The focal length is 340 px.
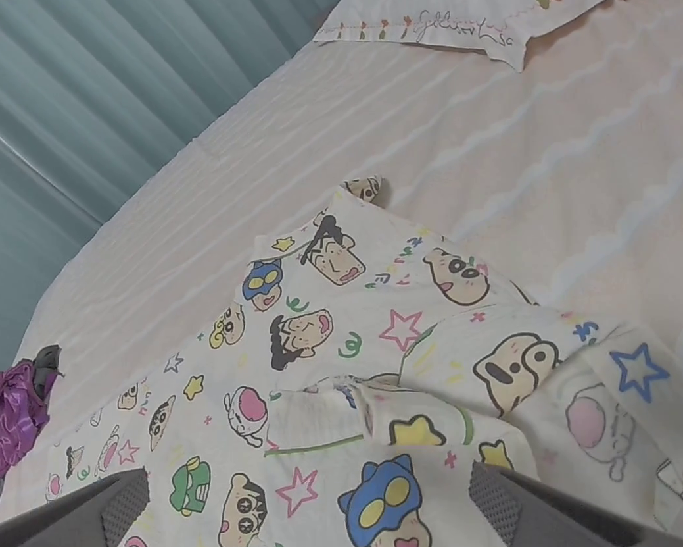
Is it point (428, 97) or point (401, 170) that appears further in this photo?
point (428, 97)

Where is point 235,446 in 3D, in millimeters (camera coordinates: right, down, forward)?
(-74, 123, 216)

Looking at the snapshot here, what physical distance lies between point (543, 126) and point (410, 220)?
5.62 inches

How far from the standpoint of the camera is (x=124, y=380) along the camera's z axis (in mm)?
355

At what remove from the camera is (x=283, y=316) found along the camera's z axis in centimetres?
25.9

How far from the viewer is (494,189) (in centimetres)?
24.5

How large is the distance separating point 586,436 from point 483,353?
63mm

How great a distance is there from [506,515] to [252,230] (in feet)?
1.240

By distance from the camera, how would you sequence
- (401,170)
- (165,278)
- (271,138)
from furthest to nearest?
1. (271,138)
2. (165,278)
3. (401,170)

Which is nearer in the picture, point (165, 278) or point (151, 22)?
point (165, 278)

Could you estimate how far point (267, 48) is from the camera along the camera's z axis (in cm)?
123.1

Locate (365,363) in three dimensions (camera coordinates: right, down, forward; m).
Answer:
(0.015, 0.055, 0.208)

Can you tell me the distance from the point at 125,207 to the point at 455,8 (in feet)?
3.844

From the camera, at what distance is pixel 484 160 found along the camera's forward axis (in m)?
0.269

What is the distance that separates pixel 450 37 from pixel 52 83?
147.3 cm

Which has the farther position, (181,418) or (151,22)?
(151,22)

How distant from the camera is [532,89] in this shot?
292 mm

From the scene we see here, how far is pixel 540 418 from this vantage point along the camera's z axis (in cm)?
13.6

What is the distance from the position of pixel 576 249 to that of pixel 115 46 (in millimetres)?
1555

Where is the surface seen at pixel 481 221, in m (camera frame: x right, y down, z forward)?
(0.099, -0.037, 0.234)

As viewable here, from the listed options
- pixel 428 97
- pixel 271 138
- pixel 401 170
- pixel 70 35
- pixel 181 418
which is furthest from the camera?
pixel 70 35

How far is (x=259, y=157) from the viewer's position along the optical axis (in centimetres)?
54.7

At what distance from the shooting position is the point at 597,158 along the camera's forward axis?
212 mm
